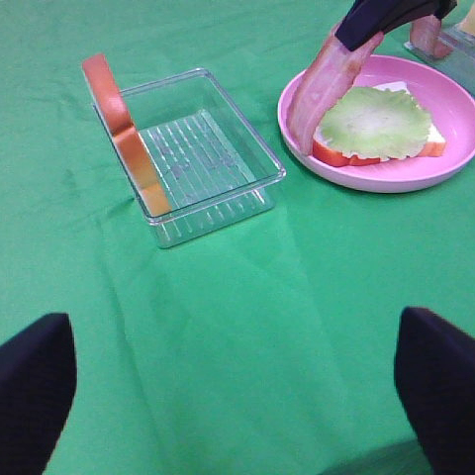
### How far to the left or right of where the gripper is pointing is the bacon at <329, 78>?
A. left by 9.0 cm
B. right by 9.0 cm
B

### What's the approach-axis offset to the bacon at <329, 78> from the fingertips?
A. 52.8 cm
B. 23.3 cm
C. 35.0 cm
C

